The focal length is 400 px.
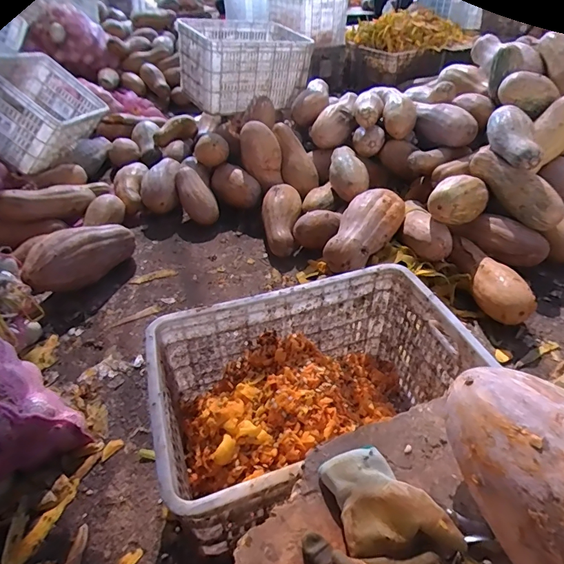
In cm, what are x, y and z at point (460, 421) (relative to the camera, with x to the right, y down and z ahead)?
(18.5, 14.5, 41.6)

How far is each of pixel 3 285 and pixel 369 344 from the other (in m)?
0.876

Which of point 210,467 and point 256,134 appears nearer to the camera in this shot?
point 210,467

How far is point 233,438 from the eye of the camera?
26.20 inches

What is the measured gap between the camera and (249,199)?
1.398m

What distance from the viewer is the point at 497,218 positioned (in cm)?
121.7

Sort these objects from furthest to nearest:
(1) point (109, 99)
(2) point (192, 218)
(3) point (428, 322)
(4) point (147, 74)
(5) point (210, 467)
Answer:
(4) point (147, 74)
(1) point (109, 99)
(2) point (192, 218)
(3) point (428, 322)
(5) point (210, 467)

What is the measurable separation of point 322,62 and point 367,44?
32.3cm

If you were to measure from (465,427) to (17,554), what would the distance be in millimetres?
763

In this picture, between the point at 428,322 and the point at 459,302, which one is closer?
the point at 428,322

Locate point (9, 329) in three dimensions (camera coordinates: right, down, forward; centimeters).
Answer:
(-62.0, 10.8, 91.3)

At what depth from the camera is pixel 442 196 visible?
3.616ft

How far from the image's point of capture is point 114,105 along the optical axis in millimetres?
1941

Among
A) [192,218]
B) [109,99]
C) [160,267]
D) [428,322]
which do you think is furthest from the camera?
[109,99]

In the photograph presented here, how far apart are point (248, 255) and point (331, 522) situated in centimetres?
92.9

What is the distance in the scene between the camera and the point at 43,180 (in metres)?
1.391

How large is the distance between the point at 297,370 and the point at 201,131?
1.420m

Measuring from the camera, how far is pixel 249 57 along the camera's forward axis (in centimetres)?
152.1

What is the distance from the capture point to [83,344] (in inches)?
40.14

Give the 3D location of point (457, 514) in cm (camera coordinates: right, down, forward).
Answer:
(19.6, 25.9, 44.6)

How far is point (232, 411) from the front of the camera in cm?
69.3

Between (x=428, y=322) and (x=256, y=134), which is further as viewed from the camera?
(x=256, y=134)

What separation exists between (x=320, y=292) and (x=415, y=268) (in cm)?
50.8
